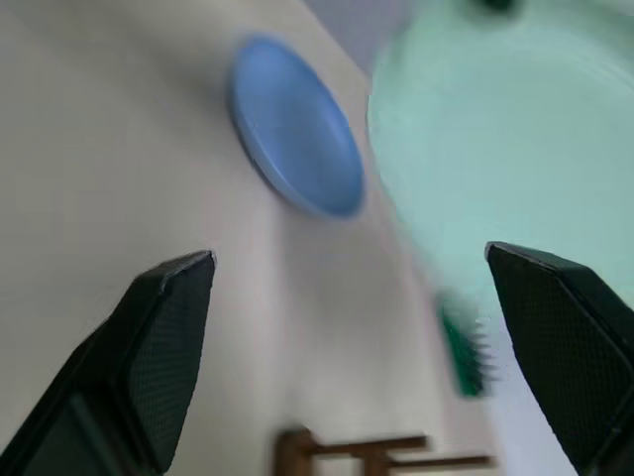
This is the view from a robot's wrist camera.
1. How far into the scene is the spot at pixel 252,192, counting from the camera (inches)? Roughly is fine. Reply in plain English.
Roughly 12 in from the viewpoint.
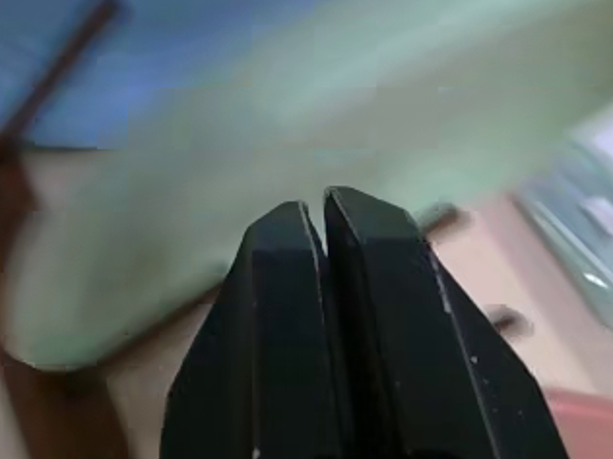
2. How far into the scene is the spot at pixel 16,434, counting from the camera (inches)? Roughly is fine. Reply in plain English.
Roughly 9 in from the viewpoint.
